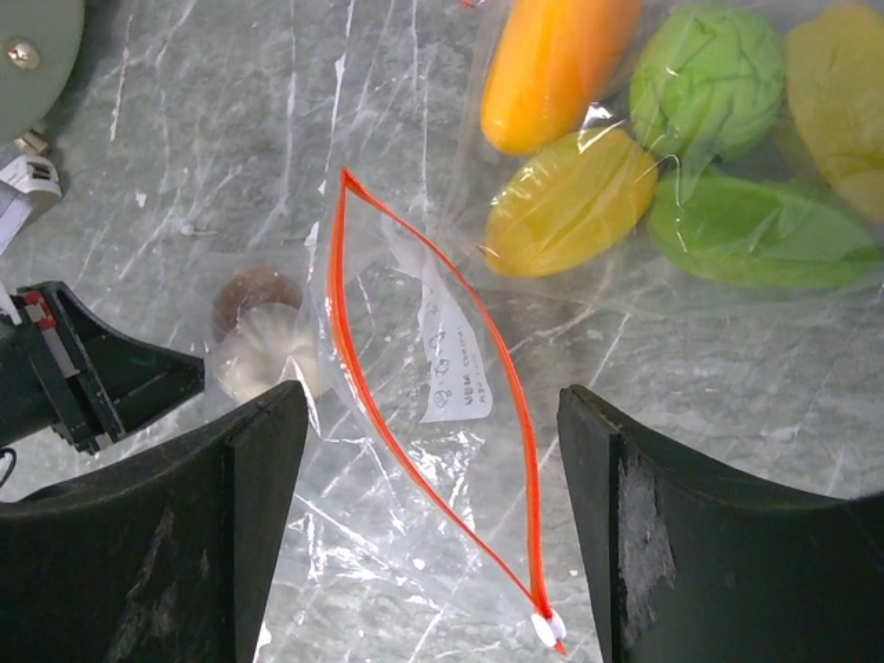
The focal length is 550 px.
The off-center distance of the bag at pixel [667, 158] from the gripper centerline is 10.5 cm right.
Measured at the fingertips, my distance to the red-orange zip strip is 15.8 cm.
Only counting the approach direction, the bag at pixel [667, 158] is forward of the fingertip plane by 14.4 cm.
